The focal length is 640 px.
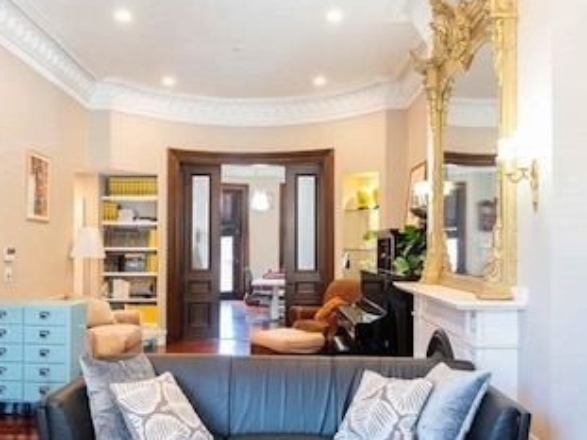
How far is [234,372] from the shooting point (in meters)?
3.23

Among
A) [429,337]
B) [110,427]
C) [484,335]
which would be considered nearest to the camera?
[110,427]

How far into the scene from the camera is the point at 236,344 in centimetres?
834

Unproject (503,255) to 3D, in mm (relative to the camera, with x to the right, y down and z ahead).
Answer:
(1113, 199, 3438)

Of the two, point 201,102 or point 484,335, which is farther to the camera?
point 201,102

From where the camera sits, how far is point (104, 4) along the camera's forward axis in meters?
5.41

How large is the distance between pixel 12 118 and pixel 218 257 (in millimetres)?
3613

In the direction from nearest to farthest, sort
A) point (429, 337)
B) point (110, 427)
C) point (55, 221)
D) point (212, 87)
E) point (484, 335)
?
point (110, 427), point (484, 335), point (429, 337), point (55, 221), point (212, 87)

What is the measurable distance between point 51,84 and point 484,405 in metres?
5.50

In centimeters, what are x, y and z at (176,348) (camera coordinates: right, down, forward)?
(-149, 163, 792)

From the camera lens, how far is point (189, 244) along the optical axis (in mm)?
8492

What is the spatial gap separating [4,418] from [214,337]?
12.6 feet

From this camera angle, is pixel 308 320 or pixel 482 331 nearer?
pixel 482 331

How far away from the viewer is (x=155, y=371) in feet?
10.5

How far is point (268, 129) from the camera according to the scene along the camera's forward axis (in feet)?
27.9

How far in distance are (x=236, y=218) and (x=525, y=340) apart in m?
11.4

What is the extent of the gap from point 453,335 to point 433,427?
106 centimetres

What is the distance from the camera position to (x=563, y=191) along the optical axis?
3.00 metres

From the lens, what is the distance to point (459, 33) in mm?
4141

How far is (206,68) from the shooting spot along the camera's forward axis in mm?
7105

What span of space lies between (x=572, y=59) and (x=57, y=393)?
109 inches

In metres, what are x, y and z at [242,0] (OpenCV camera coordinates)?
(-0.41, -1.73, 5.31)

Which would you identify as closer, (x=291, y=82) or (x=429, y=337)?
(x=429, y=337)
